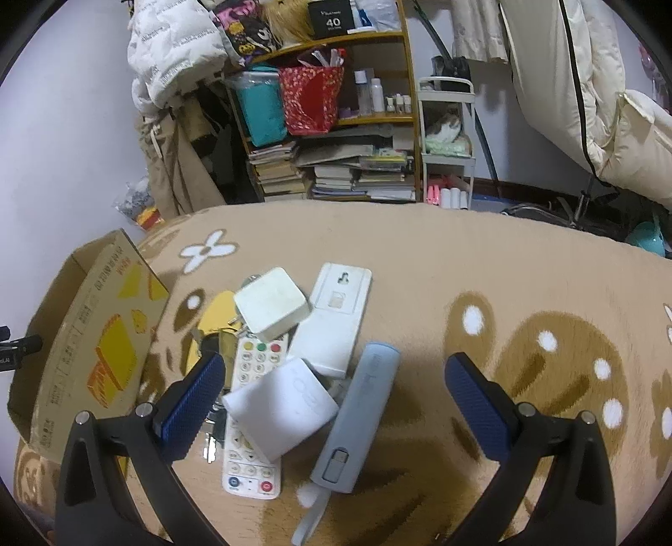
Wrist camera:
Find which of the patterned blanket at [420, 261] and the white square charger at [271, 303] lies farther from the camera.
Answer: the patterned blanket
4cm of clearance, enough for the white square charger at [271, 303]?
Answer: no
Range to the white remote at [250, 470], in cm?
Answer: 13.4cm
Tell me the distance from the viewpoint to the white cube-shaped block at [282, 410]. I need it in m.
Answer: 0.143m
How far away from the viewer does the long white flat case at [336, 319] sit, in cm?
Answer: 21.0cm
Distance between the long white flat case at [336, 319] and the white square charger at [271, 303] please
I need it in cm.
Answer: 5.4cm
